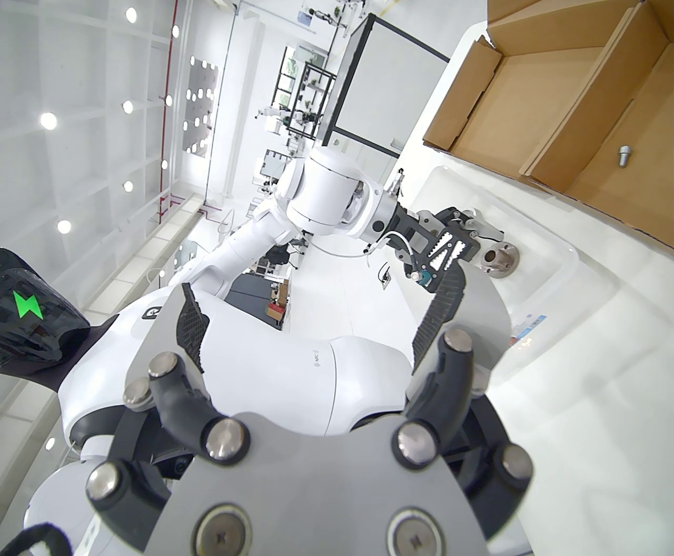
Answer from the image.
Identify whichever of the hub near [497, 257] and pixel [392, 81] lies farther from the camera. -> Pixel [392, 81]
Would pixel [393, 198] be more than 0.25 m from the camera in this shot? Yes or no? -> Yes
